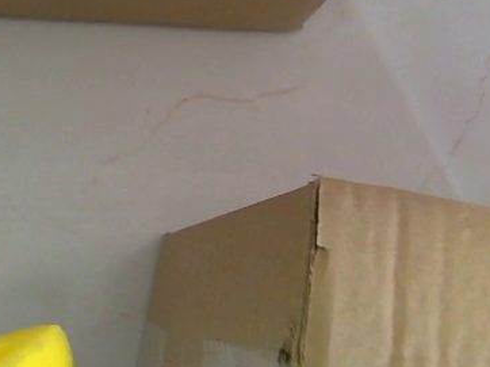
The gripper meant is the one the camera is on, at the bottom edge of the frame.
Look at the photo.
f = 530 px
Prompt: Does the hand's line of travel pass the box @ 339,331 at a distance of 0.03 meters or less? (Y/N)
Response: Y

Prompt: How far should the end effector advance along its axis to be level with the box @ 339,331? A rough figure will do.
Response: Looks like 0.02 meters.

